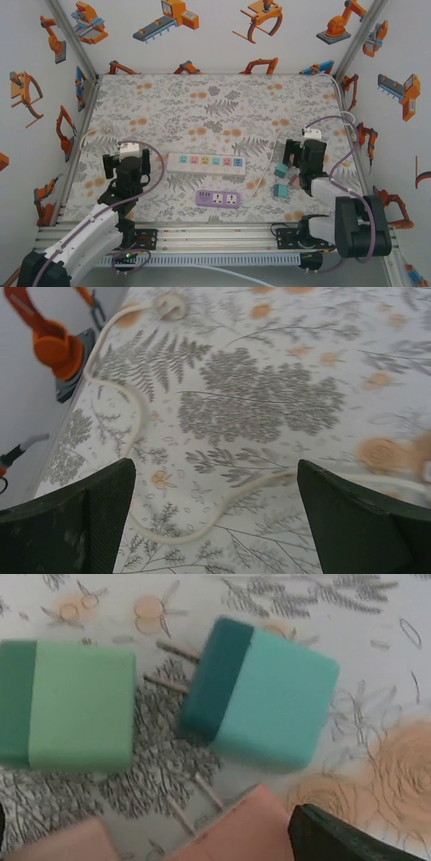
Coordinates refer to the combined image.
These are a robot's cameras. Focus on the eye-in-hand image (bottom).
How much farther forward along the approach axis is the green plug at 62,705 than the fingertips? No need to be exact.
3cm

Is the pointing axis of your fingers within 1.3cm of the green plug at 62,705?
No

